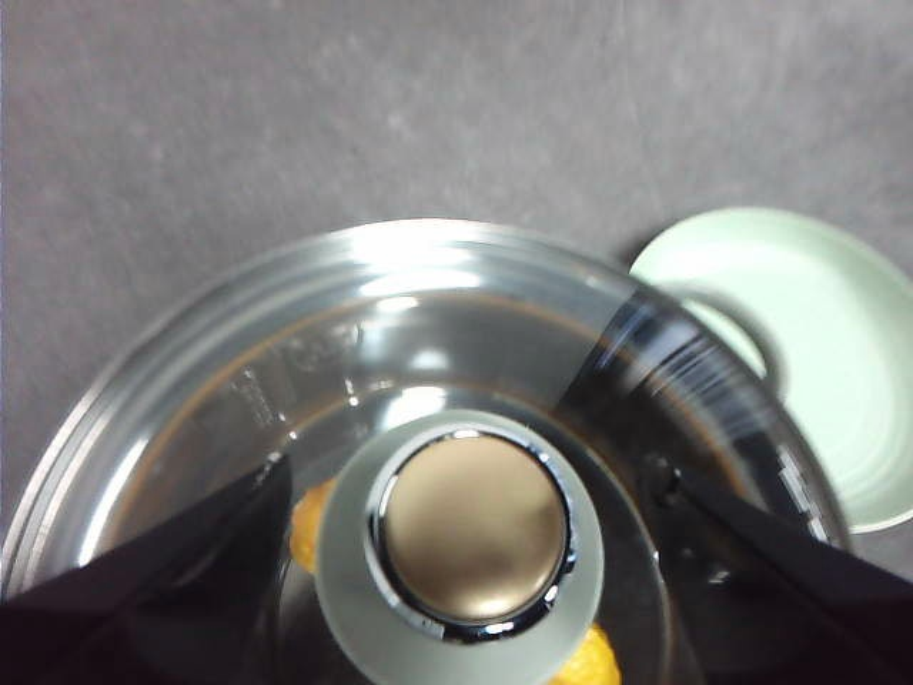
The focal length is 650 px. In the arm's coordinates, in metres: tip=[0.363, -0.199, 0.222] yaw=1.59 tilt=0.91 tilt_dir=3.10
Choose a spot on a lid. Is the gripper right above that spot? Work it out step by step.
Lid: pixel (337, 356)
Spot straight below the gripper: (462, 495)
Gap right in the image ~ -0.043 m
Gap up in the image ~ 0.077 m
Image right, in the arm's axes = (cos(yaw), sin(yaw)) = (cos(1.59), sin(1.59)) = (-0.019, 1.000)
Image up, in the arm's axes = (-sin(yaw), cos(yaw)) = (-1.000, -0.019)
Move = gap right * image right + gap up * image up = -0.043 * (-0.019, 1.000) + 0.077 * (-1.000, -0.019) = (-0.076, -0.044) m
Goal = tip + move = (0.363, -0.199) + (-0.076, -0.044) = (0.287, -0.243) m
Length of the move = sqrt((-0.076)**2 + (-0.044)**2) = 0.088 m
Lined up (within 0.02 m)? 0.088 >= 0.02, so no
